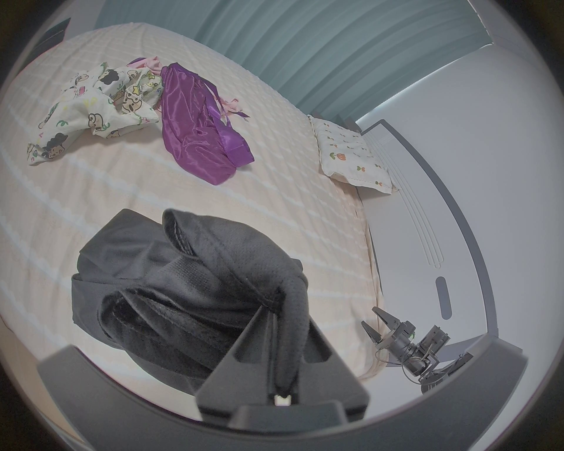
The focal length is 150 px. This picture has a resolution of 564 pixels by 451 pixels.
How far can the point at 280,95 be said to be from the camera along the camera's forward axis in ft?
2.764

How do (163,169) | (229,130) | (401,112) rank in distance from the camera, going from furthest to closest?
(401,112), (229,130), (163,169)

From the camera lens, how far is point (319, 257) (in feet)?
1.293

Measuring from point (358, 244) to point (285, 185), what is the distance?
0.446 metres

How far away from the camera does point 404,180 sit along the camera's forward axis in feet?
2.125

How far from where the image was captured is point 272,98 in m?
0.700

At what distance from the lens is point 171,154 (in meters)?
0.229

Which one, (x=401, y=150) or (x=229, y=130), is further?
(x=401, y=150)

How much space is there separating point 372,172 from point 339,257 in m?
0.505

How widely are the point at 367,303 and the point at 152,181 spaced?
69.6 centimetres

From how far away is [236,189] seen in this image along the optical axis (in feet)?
0.997

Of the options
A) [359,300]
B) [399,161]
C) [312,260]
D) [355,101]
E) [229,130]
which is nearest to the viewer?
[229,130]

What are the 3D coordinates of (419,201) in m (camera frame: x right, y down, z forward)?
(0.643, -0.113, 0.551)

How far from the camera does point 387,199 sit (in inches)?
27.47

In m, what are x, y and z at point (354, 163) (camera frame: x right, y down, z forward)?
(0.355, -0.298, 0.664)

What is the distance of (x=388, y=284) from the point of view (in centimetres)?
54.6

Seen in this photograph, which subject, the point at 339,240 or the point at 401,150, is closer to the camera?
the point at 339,240

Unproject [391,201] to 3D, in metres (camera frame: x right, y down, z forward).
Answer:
(0.564, -0.125, 0.675)

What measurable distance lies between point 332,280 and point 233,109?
594 millimetres

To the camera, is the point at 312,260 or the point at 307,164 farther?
the point at 307,164

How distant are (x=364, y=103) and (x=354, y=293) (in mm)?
1623

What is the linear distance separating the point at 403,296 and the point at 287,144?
29.82 inches

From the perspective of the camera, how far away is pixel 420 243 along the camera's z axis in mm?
497
